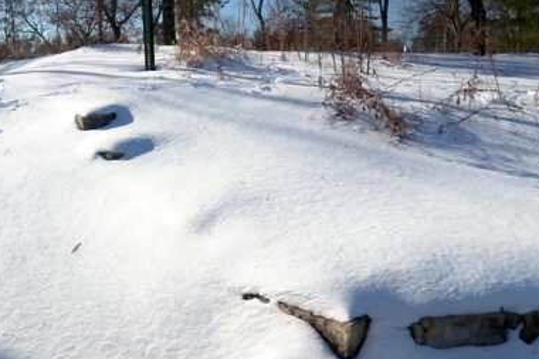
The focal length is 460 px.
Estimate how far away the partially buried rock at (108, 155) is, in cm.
199.6
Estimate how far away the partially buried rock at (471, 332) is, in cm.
108.4
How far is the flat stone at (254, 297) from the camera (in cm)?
121.2
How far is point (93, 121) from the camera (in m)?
2.295
